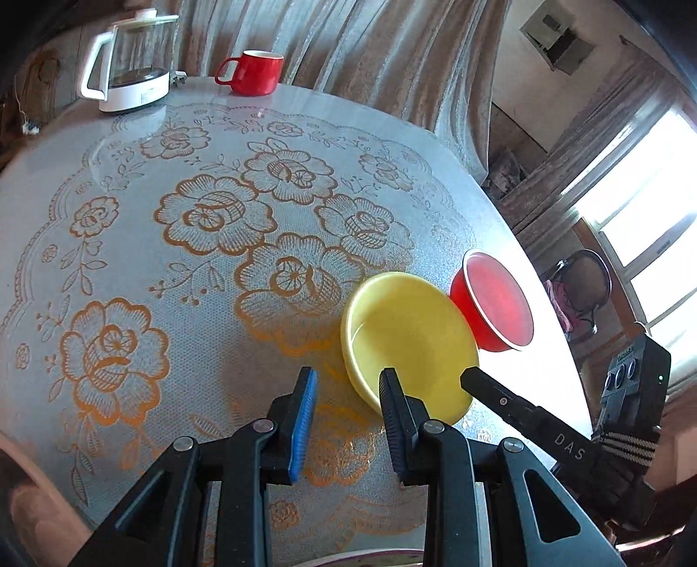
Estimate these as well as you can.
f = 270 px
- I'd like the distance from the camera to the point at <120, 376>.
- 120 millimeters.
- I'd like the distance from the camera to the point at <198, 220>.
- 198 millimeters.
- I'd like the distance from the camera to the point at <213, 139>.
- 259 millimeters.
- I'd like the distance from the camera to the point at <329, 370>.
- 184 millimeters.
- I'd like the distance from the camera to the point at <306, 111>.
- 388 millimeters.
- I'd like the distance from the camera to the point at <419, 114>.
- 1256 millimeters.
